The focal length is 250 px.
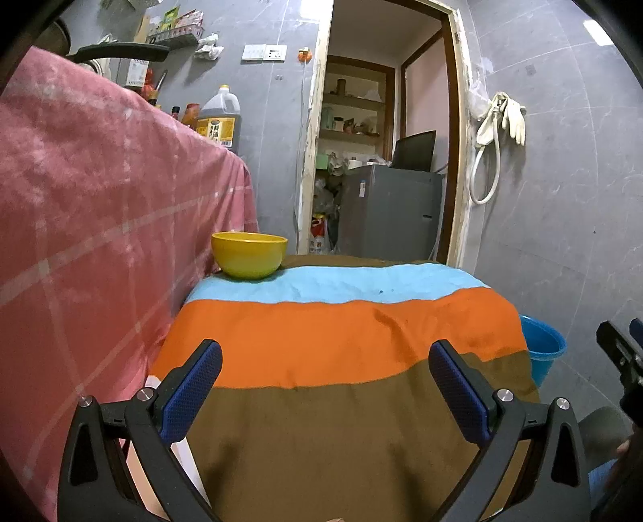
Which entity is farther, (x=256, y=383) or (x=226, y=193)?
(x=226, y=193)

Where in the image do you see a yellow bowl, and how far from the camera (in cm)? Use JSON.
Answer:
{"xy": [249, 256], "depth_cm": 36.8}

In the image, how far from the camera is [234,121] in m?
0.57

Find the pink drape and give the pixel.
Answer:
(101, 225)

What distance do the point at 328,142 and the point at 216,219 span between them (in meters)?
1.88

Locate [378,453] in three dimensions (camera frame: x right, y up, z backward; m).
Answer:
(0.036, -0.119, -0.124)

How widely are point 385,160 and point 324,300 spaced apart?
1991mm

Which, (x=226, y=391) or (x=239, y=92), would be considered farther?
(x=239, y=92)

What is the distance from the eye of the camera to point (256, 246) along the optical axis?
1.195 ft

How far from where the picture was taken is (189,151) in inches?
10.69

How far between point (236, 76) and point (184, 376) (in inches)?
39.98

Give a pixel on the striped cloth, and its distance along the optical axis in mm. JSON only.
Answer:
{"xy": [342, 333], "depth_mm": 257}

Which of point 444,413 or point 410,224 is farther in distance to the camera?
point 410,224

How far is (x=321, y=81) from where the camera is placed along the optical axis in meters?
0.74

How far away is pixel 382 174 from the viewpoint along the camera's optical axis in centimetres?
122.5

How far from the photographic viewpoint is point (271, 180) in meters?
0.82

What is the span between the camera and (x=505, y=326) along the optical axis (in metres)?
0.28

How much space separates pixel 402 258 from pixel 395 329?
3.991ft

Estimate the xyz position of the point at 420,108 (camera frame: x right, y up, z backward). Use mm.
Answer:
(751, 1248, -1483)

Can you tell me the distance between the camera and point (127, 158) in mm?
145
